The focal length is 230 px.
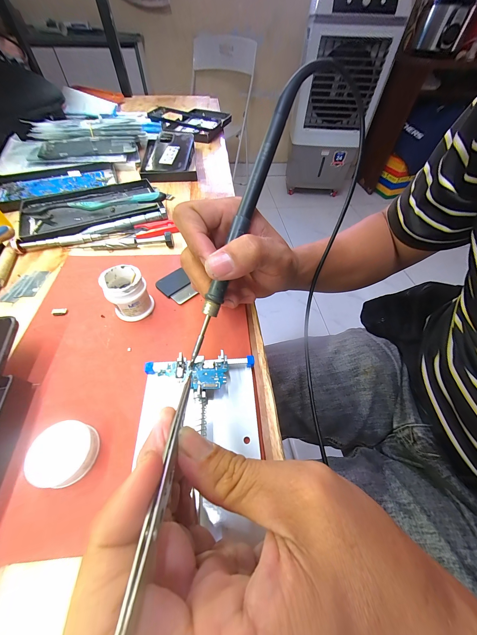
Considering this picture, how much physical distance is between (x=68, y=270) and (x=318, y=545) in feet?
0.98

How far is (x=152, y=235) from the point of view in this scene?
0.30 metres

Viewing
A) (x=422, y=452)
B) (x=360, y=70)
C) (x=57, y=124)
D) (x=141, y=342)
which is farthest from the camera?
(x=360, y=70)

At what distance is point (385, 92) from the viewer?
1.33 meters

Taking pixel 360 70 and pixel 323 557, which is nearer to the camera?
pixel 323 557

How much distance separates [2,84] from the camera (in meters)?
0.40

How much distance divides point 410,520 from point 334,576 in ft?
0.80

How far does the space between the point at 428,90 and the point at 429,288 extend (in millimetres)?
1655

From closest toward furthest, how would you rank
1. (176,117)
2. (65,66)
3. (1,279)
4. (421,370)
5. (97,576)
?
(97,576) < (1,279) < (421,370) < (176,117) < (65,66)

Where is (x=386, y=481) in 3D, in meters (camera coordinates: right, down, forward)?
(0.173, 0.193, 0.266)

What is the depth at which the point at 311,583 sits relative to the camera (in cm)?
6.6

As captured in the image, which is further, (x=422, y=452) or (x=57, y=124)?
(x=57, y=124)

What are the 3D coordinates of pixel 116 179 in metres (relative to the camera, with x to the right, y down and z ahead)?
(-0.214, -0.243, 0.399)

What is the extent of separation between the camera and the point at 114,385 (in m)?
0.17

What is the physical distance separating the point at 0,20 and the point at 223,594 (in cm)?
110.7

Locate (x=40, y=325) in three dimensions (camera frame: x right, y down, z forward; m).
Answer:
(-0.176, 0.007, 0.202)

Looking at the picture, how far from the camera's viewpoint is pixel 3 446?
0.14 m

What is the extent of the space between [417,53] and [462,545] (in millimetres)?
1977

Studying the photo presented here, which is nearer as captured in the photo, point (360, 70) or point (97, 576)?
point (97, 576)

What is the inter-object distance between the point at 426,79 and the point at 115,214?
1816 millimetres

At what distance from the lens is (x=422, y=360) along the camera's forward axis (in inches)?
11.36

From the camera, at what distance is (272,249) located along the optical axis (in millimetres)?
155

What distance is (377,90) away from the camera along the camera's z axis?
1175 millimetres
